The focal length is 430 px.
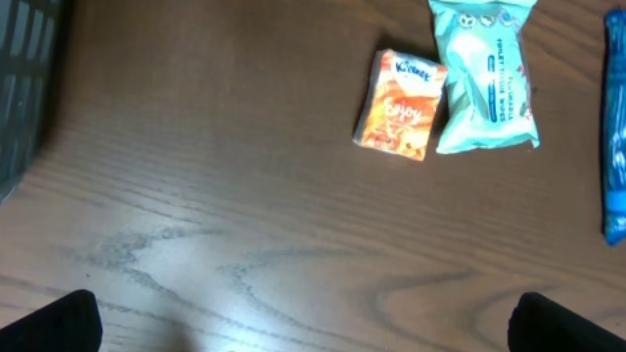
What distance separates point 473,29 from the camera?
1.017 ft

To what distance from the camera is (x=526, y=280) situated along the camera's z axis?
0.391 m

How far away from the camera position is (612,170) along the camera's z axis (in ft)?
1.236

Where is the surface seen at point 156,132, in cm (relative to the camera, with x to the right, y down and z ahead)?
(-11.6, -3.2, 31.4)

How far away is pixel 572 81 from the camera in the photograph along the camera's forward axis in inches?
14.57

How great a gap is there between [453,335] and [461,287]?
44mm

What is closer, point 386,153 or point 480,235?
point 386,153

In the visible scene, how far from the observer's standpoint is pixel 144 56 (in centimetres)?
30.4

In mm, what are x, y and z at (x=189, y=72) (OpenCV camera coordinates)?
(-91, -76, 312)

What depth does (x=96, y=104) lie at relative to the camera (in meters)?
0.303

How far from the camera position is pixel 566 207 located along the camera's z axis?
38.8 cm

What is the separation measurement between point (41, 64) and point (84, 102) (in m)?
0.055

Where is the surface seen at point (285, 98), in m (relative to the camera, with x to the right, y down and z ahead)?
(-0.022, -0.059, 0.327)

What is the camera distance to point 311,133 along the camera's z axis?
1.099 feet

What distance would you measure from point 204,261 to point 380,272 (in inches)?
5.69

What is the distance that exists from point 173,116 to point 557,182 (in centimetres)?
32.8

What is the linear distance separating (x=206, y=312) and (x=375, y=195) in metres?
0.164

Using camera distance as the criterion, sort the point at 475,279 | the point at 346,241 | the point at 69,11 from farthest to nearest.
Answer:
the point at 475,279, the point at 346,241, the point at 69,11

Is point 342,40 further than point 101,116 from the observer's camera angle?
Yes

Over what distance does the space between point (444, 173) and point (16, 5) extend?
0.308 meters

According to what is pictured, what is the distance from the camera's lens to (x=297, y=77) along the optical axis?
1.070 feet

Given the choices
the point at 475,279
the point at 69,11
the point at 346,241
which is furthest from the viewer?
the point at 475,279

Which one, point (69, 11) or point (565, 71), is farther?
point (565, 71)
